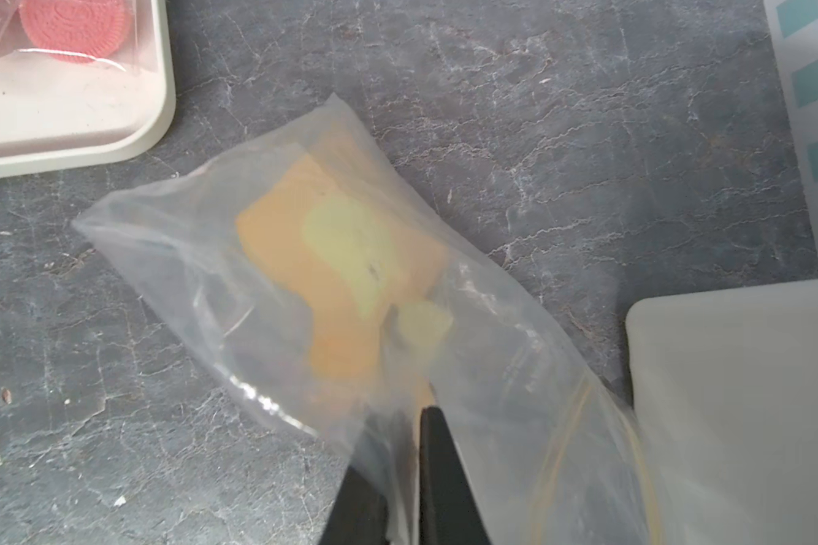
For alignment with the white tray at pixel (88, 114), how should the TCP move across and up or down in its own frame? About 159 mm to the left and 35 mm up.
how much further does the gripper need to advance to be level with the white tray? 143 mm.
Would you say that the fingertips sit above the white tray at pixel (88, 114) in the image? No.
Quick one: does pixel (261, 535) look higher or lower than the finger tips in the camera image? Pixel (261, 535) is lower in the camera image.
